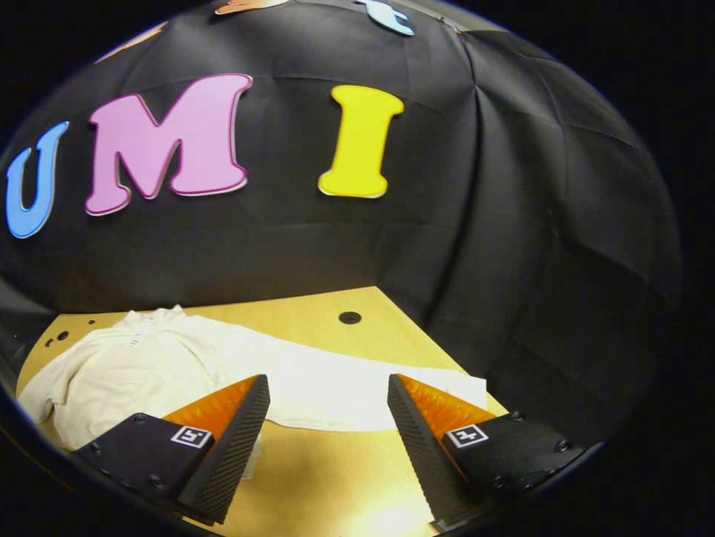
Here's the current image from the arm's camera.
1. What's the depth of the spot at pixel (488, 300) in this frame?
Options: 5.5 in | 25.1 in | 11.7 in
25.1 in
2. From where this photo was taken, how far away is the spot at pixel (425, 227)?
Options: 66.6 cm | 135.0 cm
66.6 cm
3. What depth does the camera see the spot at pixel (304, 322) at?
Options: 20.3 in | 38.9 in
20.3 in
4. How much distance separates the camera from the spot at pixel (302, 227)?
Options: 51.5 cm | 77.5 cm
51.5 cm
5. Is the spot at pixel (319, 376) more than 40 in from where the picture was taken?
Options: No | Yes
No
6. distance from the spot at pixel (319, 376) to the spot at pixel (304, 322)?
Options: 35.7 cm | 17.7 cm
17.7 cm
